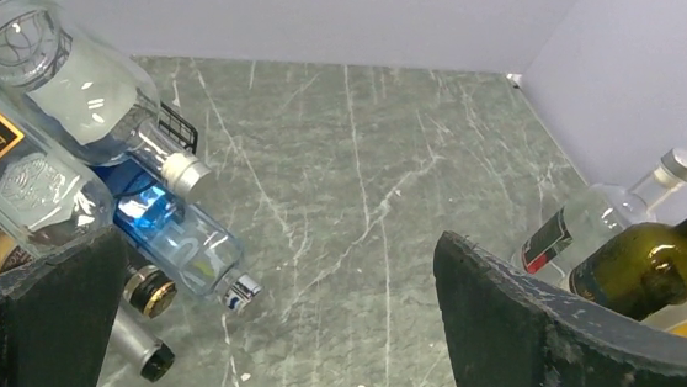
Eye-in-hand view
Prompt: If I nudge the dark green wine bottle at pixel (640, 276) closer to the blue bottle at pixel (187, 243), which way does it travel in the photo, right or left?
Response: Left

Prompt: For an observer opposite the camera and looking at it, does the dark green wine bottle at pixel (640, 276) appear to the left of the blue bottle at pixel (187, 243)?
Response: Yes

